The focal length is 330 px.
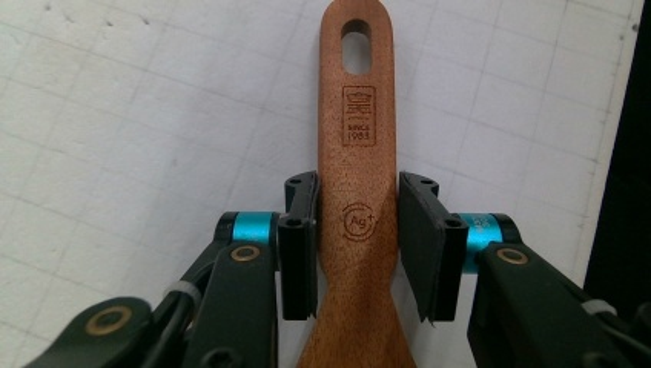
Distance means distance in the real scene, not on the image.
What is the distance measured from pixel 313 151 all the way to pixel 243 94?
1.34 inches

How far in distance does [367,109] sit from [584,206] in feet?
0.283

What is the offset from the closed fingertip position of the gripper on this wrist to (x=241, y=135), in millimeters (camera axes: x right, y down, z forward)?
(-40, -25, 7)

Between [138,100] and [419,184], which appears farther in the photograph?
[138,100]

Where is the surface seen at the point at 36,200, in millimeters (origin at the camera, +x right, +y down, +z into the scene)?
(-103, 6, 117)

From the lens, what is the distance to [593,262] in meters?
0.113

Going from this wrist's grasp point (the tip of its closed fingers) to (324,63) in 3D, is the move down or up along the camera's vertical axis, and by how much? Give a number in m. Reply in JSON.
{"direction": "up", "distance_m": 0.043}

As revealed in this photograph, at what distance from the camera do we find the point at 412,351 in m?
0.109

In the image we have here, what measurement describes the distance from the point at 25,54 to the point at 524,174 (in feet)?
0.624

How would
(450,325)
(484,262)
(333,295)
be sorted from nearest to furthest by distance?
(484,262)
(333,295)
(450,325)

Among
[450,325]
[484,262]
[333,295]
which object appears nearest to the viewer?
[484,262]

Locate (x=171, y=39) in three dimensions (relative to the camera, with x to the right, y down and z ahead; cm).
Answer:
(-5.9, -5.5, 12.6)

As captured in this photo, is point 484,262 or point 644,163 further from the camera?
point 644,163

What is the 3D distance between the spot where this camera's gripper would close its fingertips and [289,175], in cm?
2.5

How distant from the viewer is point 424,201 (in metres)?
0.079

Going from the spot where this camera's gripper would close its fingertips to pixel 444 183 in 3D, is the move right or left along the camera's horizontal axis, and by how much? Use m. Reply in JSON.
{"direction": "right", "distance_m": 0.032}

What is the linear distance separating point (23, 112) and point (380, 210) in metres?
0.135

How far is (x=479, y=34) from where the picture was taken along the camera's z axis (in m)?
0.126

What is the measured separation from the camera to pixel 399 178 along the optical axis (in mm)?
95

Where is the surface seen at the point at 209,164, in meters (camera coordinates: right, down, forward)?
(-0.041, -0.007, 0.119)

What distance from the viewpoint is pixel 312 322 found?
0.327 feet

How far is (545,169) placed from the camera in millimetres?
118

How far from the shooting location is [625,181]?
11.7cm

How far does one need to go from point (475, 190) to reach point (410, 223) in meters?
0.045

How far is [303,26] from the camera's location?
12.7cm

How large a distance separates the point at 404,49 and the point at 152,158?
0.331 feet
